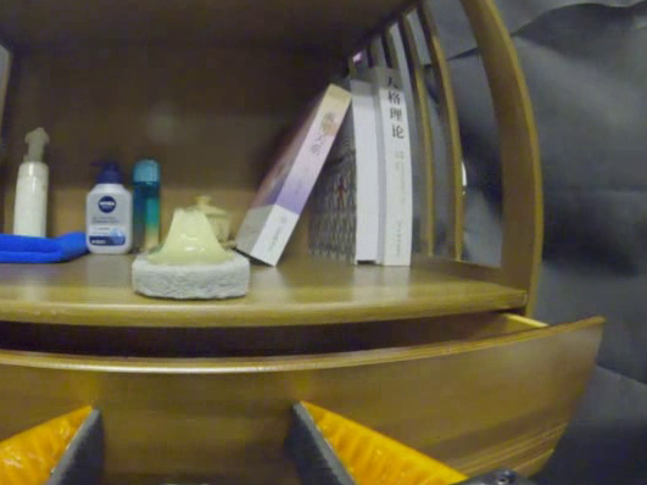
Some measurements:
> How much larger is the depth of the pump bottle at (32, 184) than that of the worktop at (381, 293)? A rough figure will do.
around 5 inches
> How much larger is the depth of the spot at pixel (385, 196) than that of the spot at pixel (232, 434)? A rough figure will do.
around 12 inches
> How much larger is the depth of the spot at pixel (239, 144) than that of the folded blue cloth at (18, 246)? A rough figure will do.
around 9 inches
> How much larger is the depth of the spot at pixel (358, 307) than that of the spot at pixel (180, 462)? A rough figure will do.
around 4 inches
